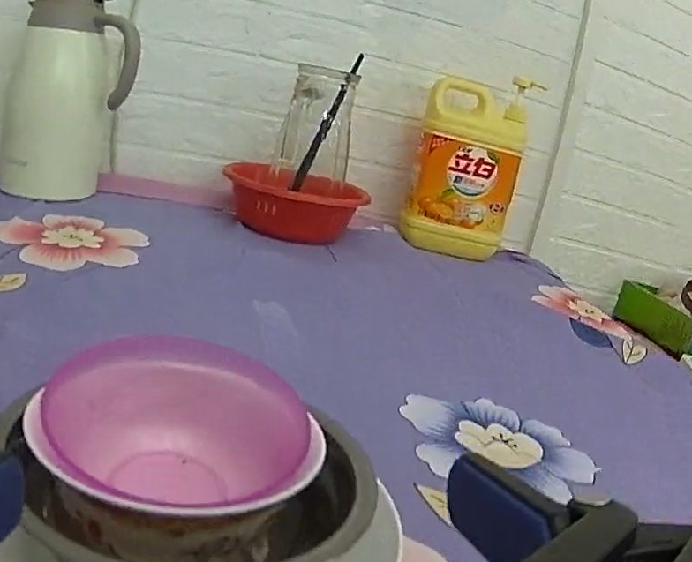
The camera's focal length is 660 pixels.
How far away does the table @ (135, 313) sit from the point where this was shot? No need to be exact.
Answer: Close to 481 mm.
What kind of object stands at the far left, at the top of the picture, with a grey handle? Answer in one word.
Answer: Thermos
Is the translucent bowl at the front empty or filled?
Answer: It is empty
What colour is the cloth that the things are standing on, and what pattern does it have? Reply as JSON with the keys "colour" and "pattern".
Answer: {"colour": "purple", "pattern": "floral"}
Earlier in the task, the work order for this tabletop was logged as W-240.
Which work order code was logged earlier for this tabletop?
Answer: The work order code logged earlier was W-240.
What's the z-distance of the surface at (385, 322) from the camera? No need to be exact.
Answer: 588 mm.
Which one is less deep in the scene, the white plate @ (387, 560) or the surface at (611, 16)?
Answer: Closer: the white plate @ (387, 560)
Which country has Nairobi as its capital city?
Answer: Nairobi is the capital of Kenya.
